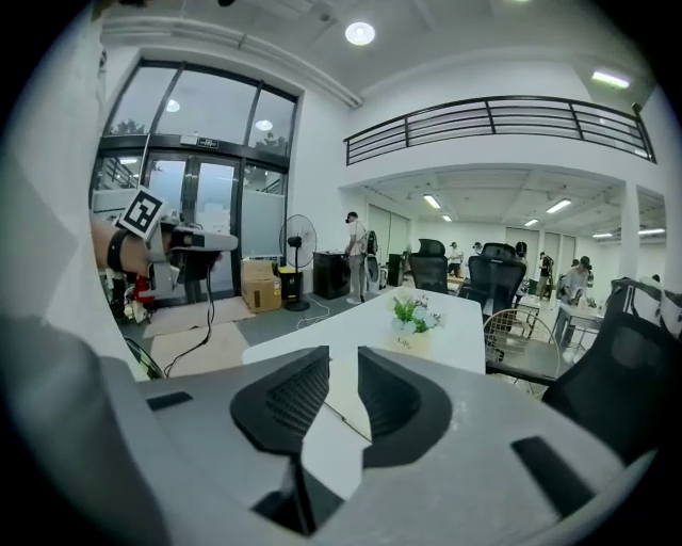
[request] I want to know how far the spot at column 338, row 398 is from the camera. Use m.
[reply] About 0.30m.
[request] please estimate depth for the spot at pixel column 294, row 275
Use m.
[reply] About 2.79m.
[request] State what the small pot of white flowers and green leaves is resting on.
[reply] The flower pot is on the white table.
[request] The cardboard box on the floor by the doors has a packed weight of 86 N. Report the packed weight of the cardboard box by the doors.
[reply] 86 N
[request] How far off is the spot at pixel column 239, row 355 from whoever took this picture? Use m.
[reply] About 1.28m.
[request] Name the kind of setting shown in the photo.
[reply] An indoor office or workshop
[request] For the spot at pixel column 295, row 191 and the spot at pixel column 438, row 143, whose distance to the camera is larger?
[reply] The spot at pixel column 295, row 191.
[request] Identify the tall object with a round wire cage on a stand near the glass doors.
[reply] A pedestal fan
